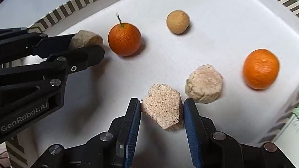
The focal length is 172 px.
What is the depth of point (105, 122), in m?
0.133
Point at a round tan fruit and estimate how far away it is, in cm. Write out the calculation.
Pixel: (178, 21)
Opposite edges: (171, 12), (185, 31)
Size in pixels = √((185 − 171)² + (31 − 12)²) = 24 px
Physical size ≈ 2.4 cm
Depth = focal length × physical size / size in pixels = 172 × 2.4 / 24 = 17.2 cm
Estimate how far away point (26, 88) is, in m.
0.075
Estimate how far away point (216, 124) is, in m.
0.124
